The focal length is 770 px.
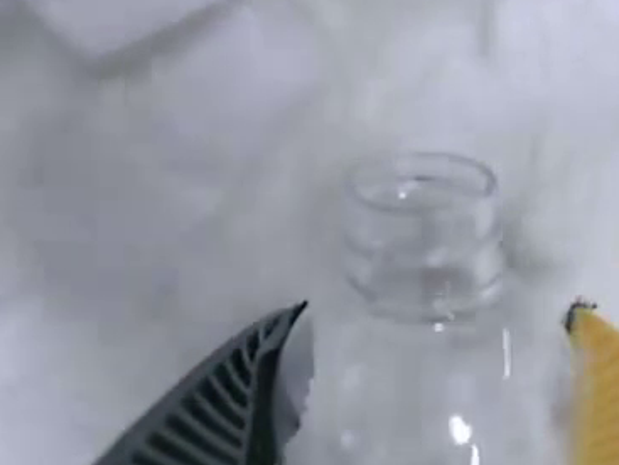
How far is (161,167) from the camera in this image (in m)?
0.128

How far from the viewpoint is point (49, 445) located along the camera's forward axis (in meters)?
0.169

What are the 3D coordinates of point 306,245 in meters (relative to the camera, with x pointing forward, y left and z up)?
(0.134, 0.001, -0.002)

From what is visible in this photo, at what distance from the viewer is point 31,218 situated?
0.137m

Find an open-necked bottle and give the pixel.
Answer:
(420, 391)

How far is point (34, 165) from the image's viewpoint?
0.131 metres

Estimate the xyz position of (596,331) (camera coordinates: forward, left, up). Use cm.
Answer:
(12.3, -4.7, -1.6)

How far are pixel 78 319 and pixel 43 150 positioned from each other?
3.5 cm

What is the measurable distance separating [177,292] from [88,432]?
44 millimetres

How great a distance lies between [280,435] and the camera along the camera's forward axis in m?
0.120

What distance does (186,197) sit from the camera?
0.130 metres

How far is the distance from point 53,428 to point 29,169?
0.203 ft

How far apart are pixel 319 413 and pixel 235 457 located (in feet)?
0.115

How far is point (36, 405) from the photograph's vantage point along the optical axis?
0.534 ft

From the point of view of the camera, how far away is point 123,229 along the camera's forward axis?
136 mm
